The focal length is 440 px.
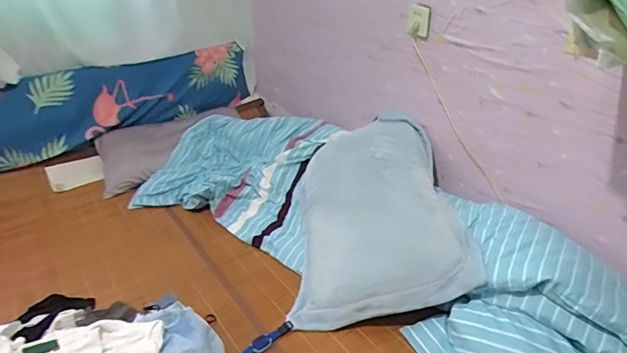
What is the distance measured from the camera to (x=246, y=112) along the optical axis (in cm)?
209.5

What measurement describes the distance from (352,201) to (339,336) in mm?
370

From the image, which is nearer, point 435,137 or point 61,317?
point 61,317

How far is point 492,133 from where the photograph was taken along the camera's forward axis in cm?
123.7

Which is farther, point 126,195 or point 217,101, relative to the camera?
point 217,101

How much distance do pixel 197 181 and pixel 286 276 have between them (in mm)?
542

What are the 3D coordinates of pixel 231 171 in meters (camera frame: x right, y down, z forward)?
(-0.309, -0.019, 1.674)

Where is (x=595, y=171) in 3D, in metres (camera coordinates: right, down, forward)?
(0.672, -0.012, 1.052)

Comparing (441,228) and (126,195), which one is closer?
(441,228)

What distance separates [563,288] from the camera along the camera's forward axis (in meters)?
0.92

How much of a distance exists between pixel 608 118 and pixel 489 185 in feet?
1.20

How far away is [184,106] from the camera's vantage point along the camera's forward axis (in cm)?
202.6

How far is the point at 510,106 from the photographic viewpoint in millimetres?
1173

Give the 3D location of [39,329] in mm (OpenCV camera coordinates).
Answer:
(-654, 363, 1053)

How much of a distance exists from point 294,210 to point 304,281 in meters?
0.30

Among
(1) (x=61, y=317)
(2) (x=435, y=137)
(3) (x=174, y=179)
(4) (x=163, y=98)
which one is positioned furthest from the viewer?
(4) (x=163, y=98)

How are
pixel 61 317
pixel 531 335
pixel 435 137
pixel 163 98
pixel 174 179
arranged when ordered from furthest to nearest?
pixel 163 98 → pixel 174 179 → pixel 435 137 → pixel 61 317 → pixel 531 335

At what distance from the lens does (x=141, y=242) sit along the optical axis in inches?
59.95

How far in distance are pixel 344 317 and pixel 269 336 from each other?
19.5 centimetres

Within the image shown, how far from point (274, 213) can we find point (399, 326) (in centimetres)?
58.1

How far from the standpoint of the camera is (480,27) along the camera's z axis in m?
1.14

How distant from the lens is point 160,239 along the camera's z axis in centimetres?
151.0

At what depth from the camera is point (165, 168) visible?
167.4 centimetres
